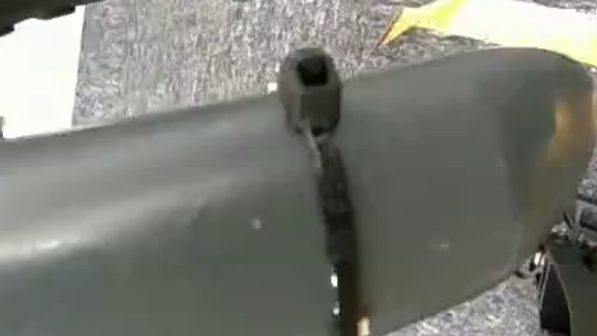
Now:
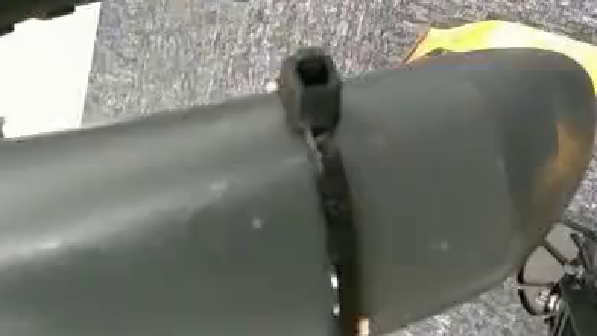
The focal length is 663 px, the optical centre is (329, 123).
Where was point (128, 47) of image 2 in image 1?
[112, 57]
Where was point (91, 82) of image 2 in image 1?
[78, 95]
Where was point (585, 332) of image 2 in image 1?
[567, 275]
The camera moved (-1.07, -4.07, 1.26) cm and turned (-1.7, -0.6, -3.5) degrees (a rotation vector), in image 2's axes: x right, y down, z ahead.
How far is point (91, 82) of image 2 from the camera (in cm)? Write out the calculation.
In image 1: (78, 95)
Lens distortion: small
Corrected for the turn = (78, 95) rotated by (1.7, 0.6, 3.5) degrees = (88, 60)
Parallax in y = 60 − 82 = -22 px
Pixels from centre = 60 − 123 = -63 px
Depth = (focal length × move down − pixels from centre × move ahead) ÷ parallax = (663 × (-4.07) − (-63) × 1.26) ÷ (-22) = (-2698.41 − (-79.38)) ÷ (-22) = -2619.03 ÷ (-22) = 119.0 cm
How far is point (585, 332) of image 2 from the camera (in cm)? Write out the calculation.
In image 1: (567, 275)
Lens distortion: small
Corrected for the turn = (567, 275) rotated by (1.7, 0.6, 3.5) degrees = (564, 269)
Parallax in y = 269 − 332 = -63 px
Pixels from centre = 269 − 123 = 146 px
Depth = (focal length × move down − pixels from centre × move ahead) ÷ parallax = (663 × (-4.07) − 146 × 1.26) ÷ (-63) = (-2698.41 − 183.96) ÷ (-63) = -2882.37 ÷ (-63) = 45.8 cm
